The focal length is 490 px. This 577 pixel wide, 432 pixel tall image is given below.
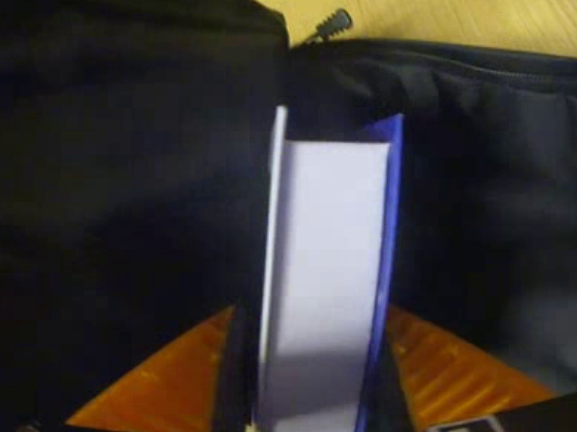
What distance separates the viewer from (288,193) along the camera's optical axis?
0.13 metres

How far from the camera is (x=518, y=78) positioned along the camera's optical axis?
19.0 centimetres

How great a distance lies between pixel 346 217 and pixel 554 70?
14.0cm

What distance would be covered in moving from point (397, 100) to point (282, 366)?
17.0 cm

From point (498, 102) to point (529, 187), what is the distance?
0.05m

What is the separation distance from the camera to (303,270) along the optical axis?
13.0 cm

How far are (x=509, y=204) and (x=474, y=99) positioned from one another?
0.06 meters

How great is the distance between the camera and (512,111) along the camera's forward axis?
0.19m

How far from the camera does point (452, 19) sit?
261mm

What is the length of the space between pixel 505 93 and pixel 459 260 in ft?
0.29

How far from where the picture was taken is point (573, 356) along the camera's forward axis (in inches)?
7.06

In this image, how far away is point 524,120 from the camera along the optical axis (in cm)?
18.9

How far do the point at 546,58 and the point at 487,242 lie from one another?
10.2 centimetres

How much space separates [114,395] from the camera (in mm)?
103

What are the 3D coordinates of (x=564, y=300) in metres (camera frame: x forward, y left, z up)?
(0.177, -0.117, -0.048)

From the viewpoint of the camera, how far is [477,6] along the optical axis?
0.24 meters

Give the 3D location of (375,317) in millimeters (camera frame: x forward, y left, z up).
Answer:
(132, -24, -34)

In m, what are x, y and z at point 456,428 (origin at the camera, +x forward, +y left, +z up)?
(0.083, -0.033, -0.051)
